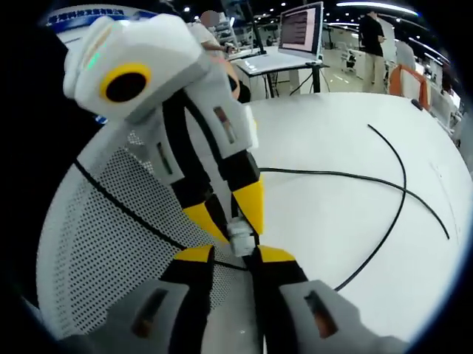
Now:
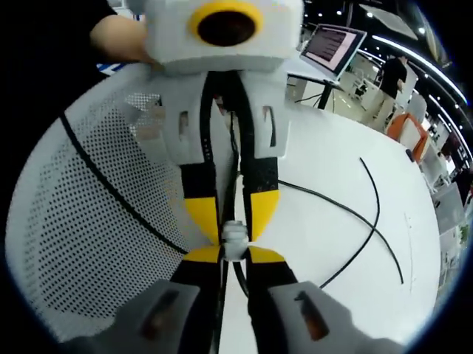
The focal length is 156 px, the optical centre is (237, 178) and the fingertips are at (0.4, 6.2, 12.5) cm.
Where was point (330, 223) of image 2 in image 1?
[357, 198]
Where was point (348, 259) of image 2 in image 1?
[386, 230]
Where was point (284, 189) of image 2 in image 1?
[299, 177]
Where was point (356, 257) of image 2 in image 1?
[394, 225]
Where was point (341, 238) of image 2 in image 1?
[372, 210]
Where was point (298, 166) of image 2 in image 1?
[308, 152]
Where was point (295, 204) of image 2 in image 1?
[314, 189]
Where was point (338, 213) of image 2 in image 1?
[362, 185]
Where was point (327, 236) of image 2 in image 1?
[356, 212]
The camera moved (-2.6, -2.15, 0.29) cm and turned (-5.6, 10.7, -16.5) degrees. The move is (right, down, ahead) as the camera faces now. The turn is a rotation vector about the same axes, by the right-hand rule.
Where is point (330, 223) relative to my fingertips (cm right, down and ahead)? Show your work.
In image 1: (357, 198)
Lens distortion: too large to triangulate
Depth ≈ 25.6 cm
Right of the camera ≈ 18.3 cm
Down from the camera ≈ 8.9 cm
From the fingertips = (right, down, depth) - fingertips = (18.3, 8.9, 25.6) - (0.4, 6.2, 12.5) = (17.9, 2.7, 13.1) cm
Between the fingers? no
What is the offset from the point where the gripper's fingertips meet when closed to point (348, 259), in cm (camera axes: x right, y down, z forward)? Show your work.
In image 1: (386, 230)
Lens distortion: too large to triangulate
Depth ≈ 21.2 cm
Right of the camera ≈ 21.4 cm
Down from the camera ≈ 15.7 cm
From the fingertips = (right, down, depth) - fingertips = (21.4, 15.7, 21.2) - (0.4, 6.2, 12.5) = (21.0, 9.5, 8.7) cm
Between the fingers? no
